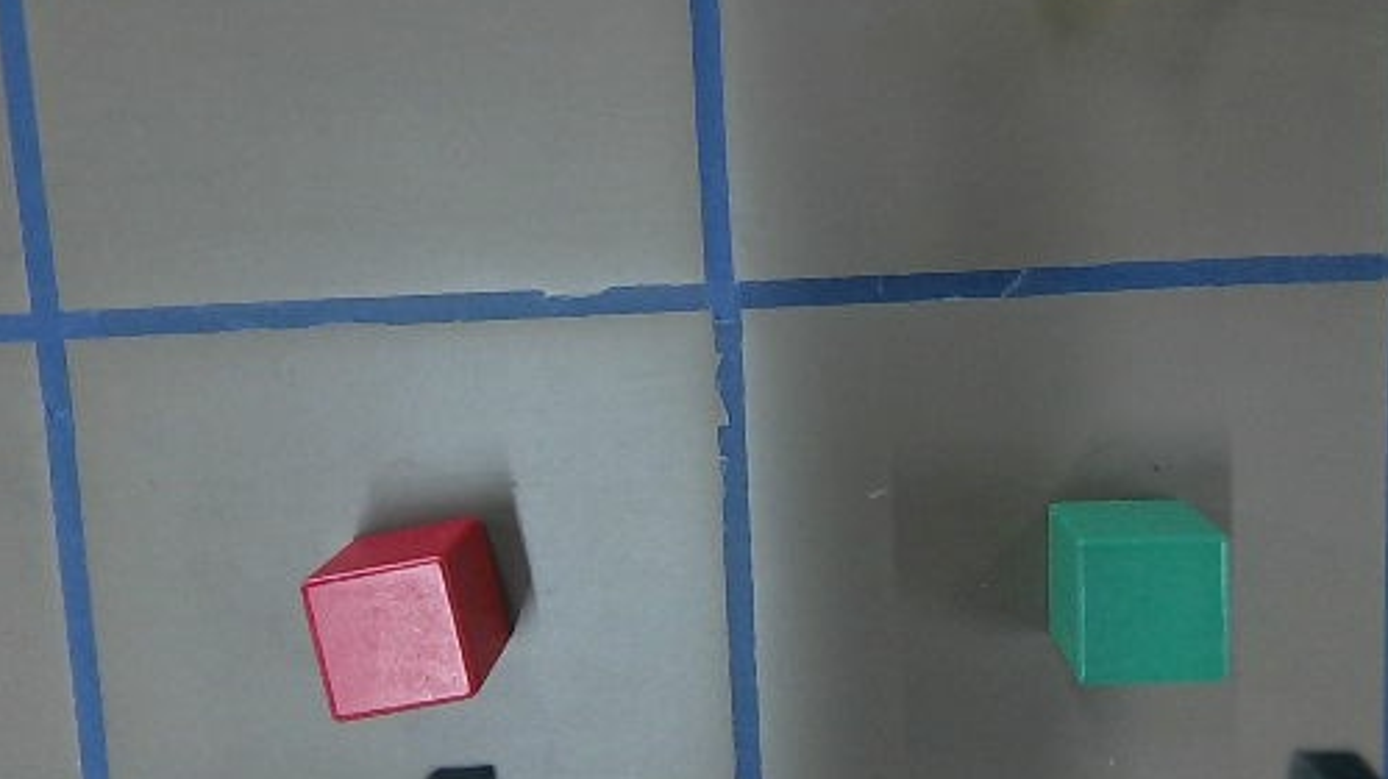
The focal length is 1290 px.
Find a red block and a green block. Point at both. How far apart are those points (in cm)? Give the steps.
Red block: at (407, 613), depth: about 41.9 cm
Green block: at (1139, 568), depth: about 42.5 cm
Gap across the image: about 24.0 cm
Depth gap = 42.5 - 41.9 = 0.6 cm
Straight-line distance = sqrt(gap across the image^2 + depth gap^2) = sqrt(24.0^2 + 0.6^2) = 24.0 cm
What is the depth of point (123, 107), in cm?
44.9
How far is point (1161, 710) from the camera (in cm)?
47.5
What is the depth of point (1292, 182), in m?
0.45
